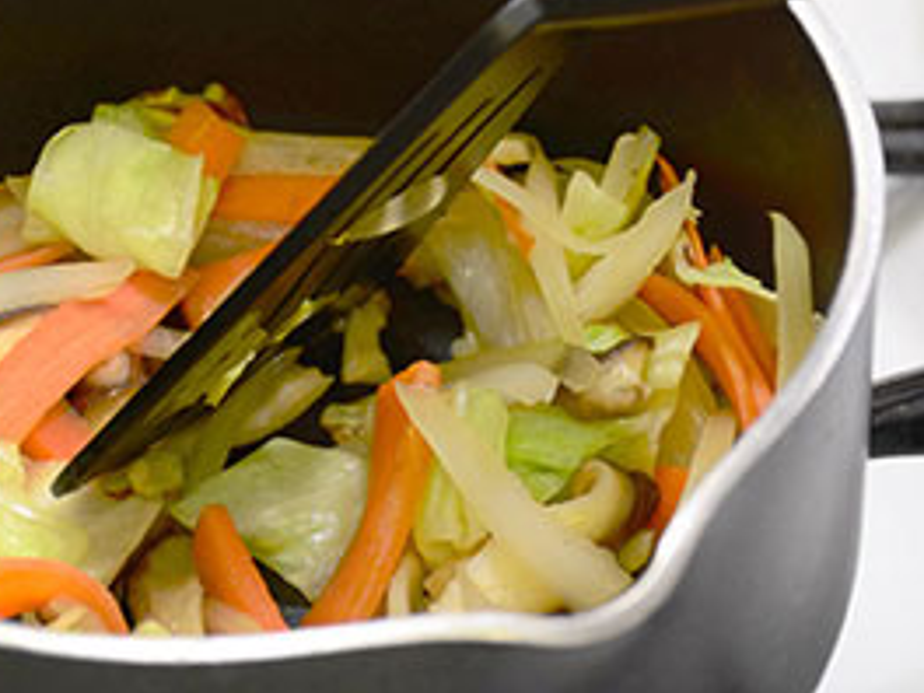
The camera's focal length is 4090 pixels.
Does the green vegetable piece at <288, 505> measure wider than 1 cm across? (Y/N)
Y
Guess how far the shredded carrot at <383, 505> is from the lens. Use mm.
601 mm
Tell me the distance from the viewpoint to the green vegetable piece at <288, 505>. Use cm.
61.4 cm
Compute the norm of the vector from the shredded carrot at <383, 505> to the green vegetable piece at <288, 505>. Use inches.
0.7 in
